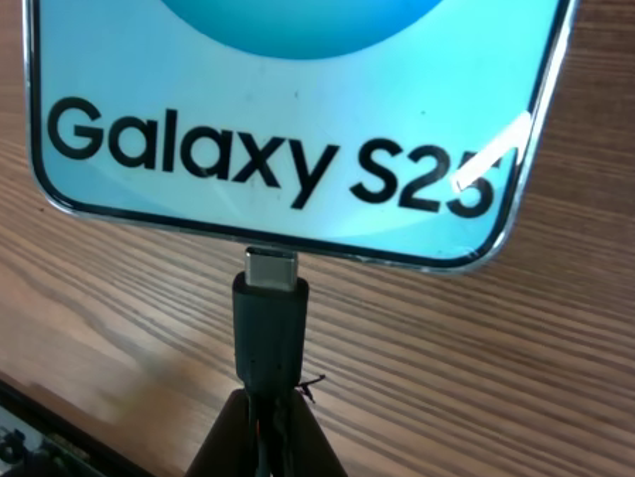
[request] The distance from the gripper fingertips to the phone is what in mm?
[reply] 61
